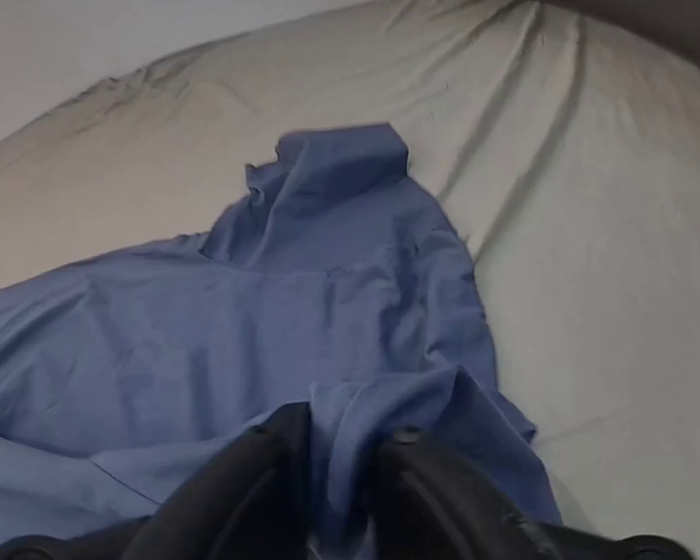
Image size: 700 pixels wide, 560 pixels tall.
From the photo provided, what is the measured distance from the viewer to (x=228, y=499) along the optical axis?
0.066 meters

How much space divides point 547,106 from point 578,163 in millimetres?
111

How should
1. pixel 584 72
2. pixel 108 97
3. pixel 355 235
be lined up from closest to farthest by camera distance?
pixel 355 235
pixel 584 72
pixel 108 97

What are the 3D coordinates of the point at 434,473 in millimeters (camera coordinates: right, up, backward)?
(17, -40, -74)

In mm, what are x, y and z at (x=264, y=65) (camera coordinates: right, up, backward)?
(-167, 409, -675)

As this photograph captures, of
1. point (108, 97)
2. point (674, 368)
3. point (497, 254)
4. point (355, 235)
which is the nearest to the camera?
point (674, 368)

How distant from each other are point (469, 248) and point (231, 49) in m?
0.863

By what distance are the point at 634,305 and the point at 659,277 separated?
0.035m

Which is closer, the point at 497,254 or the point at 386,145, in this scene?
the point at 497,254

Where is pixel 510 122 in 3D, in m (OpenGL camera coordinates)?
(0.171, 0.162, -0.372)

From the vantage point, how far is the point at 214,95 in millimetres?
617

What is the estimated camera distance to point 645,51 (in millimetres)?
451

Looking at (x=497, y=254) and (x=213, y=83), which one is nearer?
(x=497, y=254)

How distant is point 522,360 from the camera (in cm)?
21.4

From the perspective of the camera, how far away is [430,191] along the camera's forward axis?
1.070ft

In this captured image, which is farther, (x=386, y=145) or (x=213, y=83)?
(x=213, y=83)

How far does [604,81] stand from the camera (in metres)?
0.403

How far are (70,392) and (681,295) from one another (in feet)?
1.469

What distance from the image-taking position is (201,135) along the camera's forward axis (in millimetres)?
508

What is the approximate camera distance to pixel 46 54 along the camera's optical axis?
2.838 feet

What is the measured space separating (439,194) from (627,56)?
0.462 metres

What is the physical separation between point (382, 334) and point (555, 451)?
0.119 meters

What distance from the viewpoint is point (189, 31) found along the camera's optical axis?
933 mm
